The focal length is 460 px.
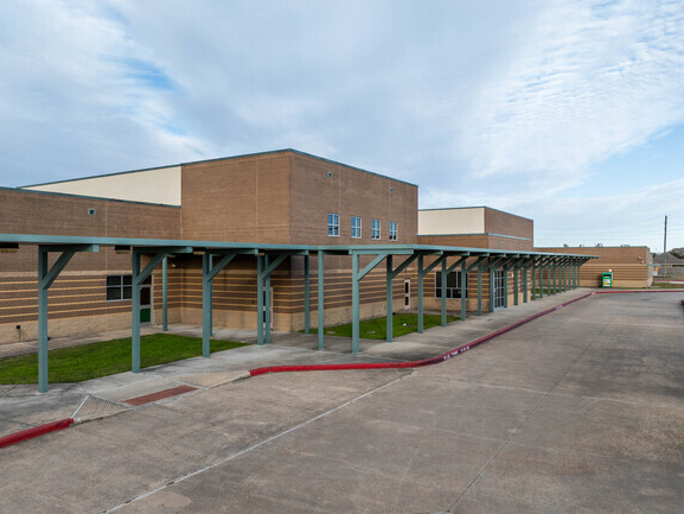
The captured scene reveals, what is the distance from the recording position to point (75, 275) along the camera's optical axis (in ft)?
66.3

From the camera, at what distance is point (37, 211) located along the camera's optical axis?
18973 millimetres

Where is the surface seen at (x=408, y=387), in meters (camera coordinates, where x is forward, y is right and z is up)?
(12.25, 1.75, -3.44)

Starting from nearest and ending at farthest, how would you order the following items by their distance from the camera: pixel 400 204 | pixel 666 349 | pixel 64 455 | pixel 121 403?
1. pixel 64 455
2. pixel 121 403
3. pixel 666 349
4. pixel 400 204

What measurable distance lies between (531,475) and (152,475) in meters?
5.88

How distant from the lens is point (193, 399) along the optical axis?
1112cm

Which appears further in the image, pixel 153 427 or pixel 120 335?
pixel 120 335

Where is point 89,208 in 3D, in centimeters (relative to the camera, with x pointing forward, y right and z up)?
(2070, -1114, 215)

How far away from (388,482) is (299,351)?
32.1 ft

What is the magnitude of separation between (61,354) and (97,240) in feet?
22.7

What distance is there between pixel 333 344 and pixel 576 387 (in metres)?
8.66

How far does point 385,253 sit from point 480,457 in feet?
30.3

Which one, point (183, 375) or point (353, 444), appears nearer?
point (353, 444)

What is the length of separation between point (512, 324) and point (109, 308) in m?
19.5

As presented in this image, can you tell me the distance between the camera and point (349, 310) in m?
24.8

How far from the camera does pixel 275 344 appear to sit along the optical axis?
17936mm

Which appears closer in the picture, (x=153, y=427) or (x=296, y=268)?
(x=153, y=427)

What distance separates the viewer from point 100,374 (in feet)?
43.4

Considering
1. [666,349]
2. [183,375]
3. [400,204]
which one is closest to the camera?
[183,375]

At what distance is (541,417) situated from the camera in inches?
388

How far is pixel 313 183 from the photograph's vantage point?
22.5 metres

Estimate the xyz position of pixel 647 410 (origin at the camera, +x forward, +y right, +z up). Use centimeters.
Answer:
(1040, 692, -346)

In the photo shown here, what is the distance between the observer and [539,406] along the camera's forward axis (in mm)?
10590
